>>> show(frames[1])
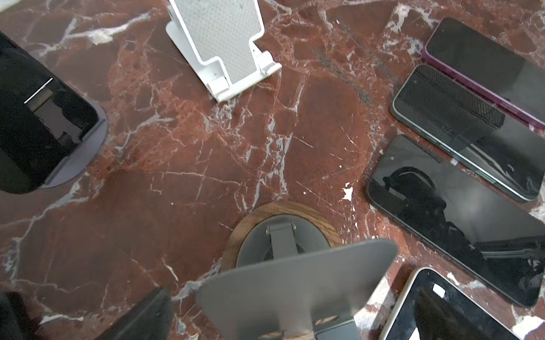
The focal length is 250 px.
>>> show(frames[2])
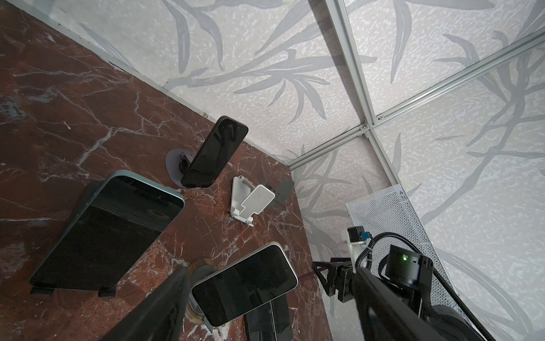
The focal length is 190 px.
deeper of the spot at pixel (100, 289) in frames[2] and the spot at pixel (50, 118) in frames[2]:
The spot at pixel (50, 118) in frames[2]
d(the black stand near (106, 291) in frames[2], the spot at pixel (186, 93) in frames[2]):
42.1 centimeters
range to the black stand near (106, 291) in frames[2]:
22.1 centimeters
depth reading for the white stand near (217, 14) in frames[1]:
19.4 centimeters
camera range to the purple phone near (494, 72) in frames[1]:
24.2 centimeters
